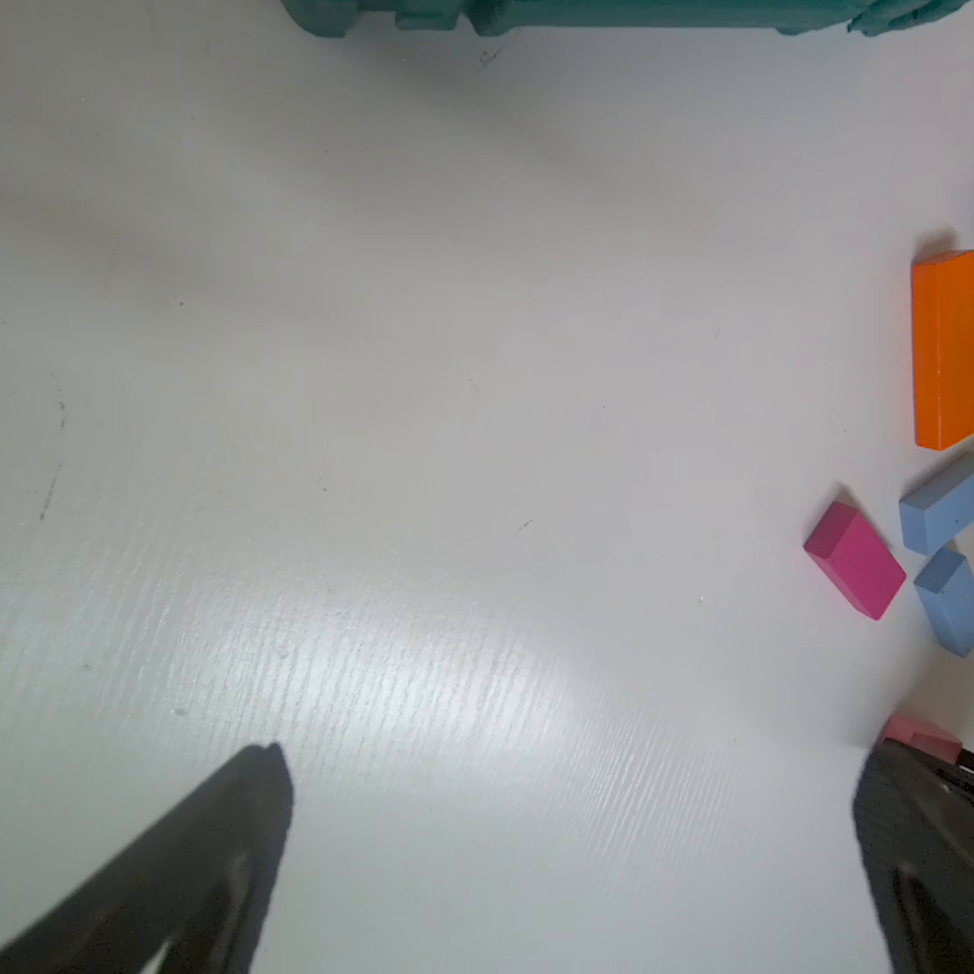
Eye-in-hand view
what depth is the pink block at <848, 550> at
The pink block at <848, 550> sits about 285 mm away.
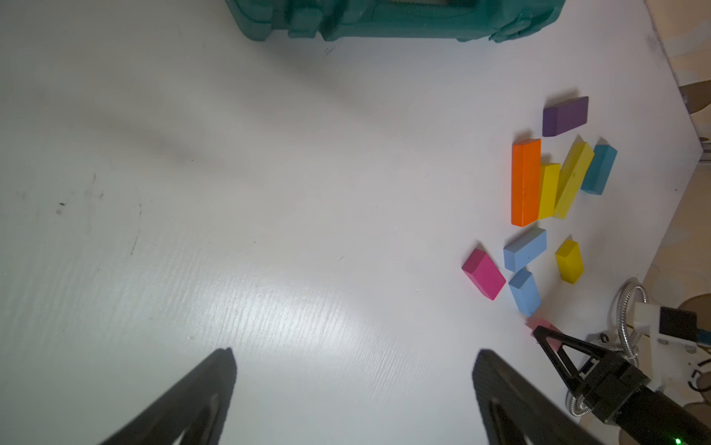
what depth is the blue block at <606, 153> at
The blue block at <606, 153> sits about 332 mm away.
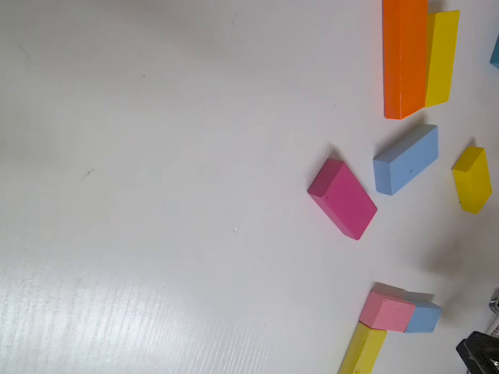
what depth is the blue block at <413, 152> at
The blue block at <413, 152> sits about 281 mm away.
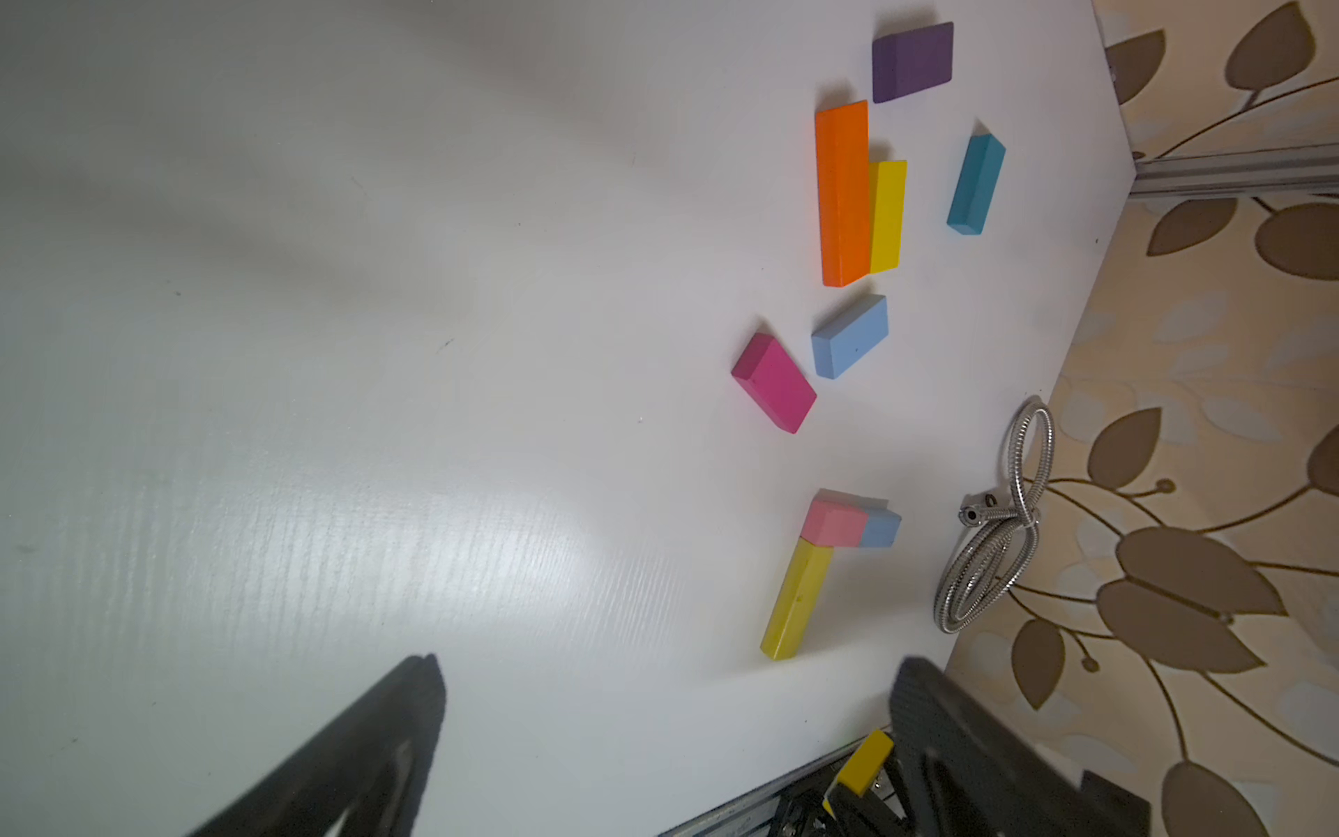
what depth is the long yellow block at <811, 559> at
The long yellow block at <811, 559> sits about 344 mm away.
